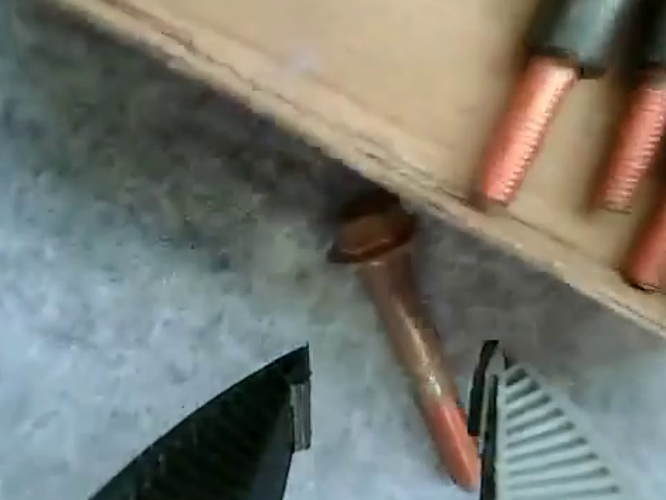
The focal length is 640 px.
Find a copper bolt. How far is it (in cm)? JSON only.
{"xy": [549, 77], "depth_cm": 12.6}
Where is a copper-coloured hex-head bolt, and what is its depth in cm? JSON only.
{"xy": [659, 95], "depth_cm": 13.0}
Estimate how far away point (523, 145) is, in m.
0.13
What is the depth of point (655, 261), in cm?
13.9
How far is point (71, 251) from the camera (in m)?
0.13
